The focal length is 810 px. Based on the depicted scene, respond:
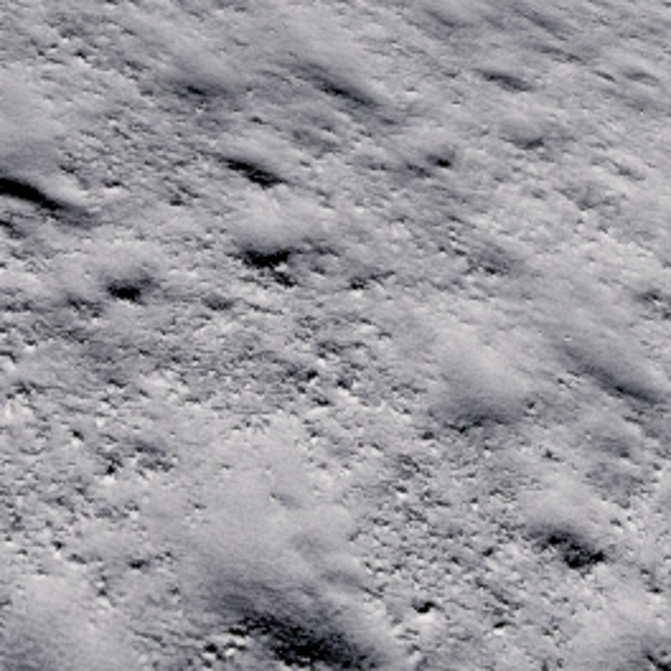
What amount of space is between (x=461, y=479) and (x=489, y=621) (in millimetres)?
1046

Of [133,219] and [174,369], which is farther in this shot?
[133,219]

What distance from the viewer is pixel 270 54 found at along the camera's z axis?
8.84 meters

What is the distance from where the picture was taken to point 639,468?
7.80 metres

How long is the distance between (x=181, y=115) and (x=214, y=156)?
579mm

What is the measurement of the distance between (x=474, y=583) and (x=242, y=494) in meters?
1.83

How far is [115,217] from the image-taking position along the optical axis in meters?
6.66

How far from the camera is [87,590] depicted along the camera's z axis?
200 inches

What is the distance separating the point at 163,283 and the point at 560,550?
3.73 metres

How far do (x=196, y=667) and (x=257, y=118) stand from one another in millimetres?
5183

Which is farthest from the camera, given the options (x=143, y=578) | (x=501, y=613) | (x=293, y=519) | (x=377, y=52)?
(x=377, y=52)

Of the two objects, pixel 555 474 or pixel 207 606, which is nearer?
pixel 207 606

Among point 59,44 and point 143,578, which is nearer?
point 143,578

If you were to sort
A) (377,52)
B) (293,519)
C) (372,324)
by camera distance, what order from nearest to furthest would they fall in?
1. (293,519)
2. (372,324)
3. (377,52)

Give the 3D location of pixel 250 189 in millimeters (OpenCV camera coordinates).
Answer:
(-834, -1392, 7530)

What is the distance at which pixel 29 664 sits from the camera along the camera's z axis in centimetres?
473

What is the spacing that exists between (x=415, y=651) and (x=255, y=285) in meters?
2.97

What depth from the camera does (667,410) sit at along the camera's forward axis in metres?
8.37

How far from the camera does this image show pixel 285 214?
7.55 m

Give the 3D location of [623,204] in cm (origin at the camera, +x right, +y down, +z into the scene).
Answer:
(319, -155, 986)

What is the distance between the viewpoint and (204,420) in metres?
6.05

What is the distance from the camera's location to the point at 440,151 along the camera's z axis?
9.09 meters

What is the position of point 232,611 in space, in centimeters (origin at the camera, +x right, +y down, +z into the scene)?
(-71, 175, 546)
